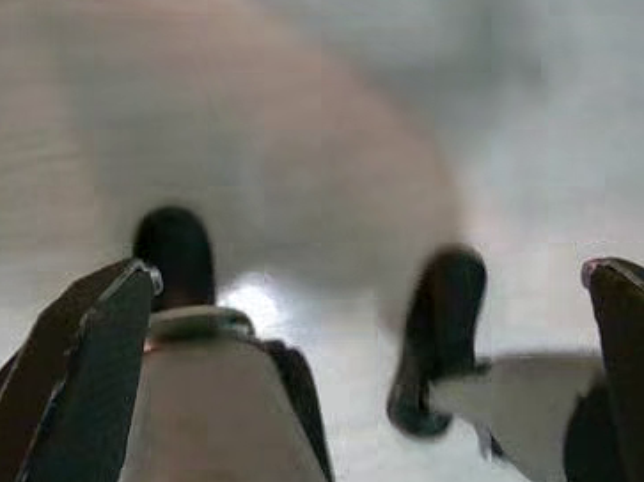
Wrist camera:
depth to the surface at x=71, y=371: 8.0 centimetres
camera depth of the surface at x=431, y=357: 58.6 centimetres
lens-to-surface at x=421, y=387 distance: 57.8 centimetres
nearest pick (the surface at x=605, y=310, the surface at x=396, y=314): the surface at x=605, y=310
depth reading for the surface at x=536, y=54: 61.2 centimetres
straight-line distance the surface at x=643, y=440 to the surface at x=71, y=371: 7.0 centimetres
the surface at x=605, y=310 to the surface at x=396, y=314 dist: 50.7 centimetres
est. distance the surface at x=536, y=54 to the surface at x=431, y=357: 27.0 centimetres
